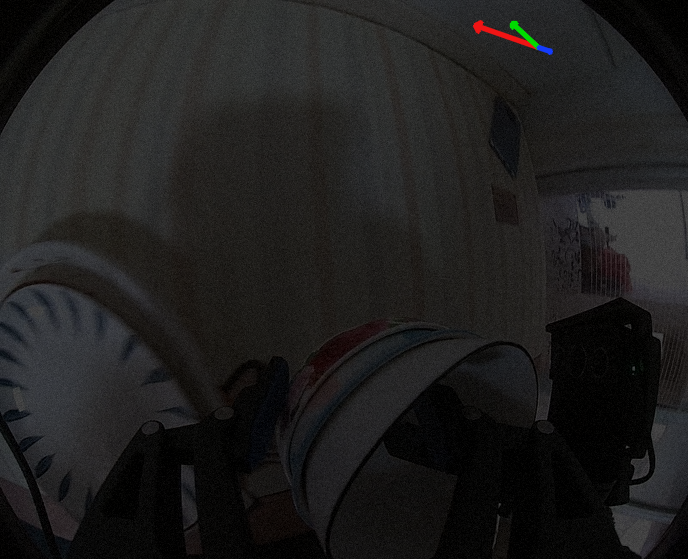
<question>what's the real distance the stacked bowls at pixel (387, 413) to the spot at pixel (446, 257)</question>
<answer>20.2 centimetres.</answer>
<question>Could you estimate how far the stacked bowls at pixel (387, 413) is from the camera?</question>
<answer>6.3 centimetres.</answer>
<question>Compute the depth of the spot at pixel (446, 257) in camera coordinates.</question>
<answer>23.5 centimetres.</answer>
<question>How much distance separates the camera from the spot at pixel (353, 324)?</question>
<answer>19.3 centimetres.</answer>
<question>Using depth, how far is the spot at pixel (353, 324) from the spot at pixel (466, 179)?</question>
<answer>19.8 centimetres.</answer>
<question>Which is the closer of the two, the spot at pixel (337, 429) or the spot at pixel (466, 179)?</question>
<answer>The spot at pixel (337, 429).</answer>
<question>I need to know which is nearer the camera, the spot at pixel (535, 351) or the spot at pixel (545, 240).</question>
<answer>The spot at pixel (535, 351).</answer>
